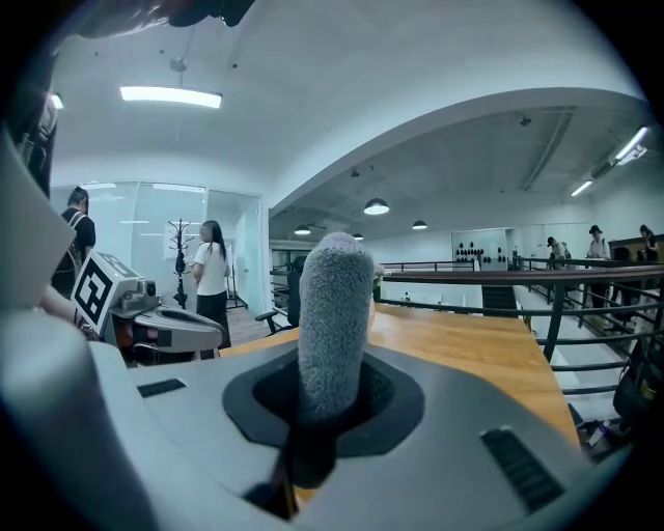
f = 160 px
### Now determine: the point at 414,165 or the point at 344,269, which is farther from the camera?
The point at 414,165 is the more distant one.

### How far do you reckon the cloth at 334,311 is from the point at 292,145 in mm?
I'd say 3078 millimeters.

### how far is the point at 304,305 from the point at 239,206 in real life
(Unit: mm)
3533 millimeters or so.

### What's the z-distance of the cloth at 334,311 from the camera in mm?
67 millimeters, roughly.

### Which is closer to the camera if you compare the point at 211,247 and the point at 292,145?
The point at 211,247 is in front.

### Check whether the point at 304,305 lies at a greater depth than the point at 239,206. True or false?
False

